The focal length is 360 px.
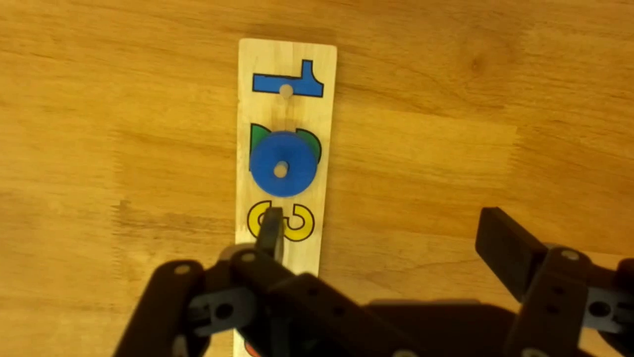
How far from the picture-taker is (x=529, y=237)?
130 millimetres

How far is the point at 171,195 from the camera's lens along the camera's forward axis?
23.4cm

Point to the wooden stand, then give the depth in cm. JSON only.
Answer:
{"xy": [247, 109], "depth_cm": 21.3}

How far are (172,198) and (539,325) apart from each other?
0.696ft

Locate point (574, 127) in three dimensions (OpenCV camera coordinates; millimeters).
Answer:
(159, -33, 226)

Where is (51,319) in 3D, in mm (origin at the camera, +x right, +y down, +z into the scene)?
(-190, 99, 259)

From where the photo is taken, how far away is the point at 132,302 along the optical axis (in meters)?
0.256

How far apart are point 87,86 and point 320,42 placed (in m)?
0.140

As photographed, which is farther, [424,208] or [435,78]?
[424,208]

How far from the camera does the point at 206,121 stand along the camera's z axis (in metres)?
0.222

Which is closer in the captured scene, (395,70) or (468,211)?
(395,70)

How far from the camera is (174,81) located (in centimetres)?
21.5

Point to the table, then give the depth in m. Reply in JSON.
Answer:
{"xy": [416, 148], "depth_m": 0.228}

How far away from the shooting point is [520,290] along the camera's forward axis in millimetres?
130

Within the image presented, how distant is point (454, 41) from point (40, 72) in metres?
0.242

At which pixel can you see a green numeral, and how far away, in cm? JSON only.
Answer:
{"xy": [258, 134], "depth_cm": 21.6}

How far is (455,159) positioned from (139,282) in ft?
0.745

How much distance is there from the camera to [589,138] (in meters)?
0.228

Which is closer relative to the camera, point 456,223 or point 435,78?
point 435,78

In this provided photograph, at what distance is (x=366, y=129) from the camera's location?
22.5 centimetres

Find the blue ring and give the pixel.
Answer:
(297, 157)
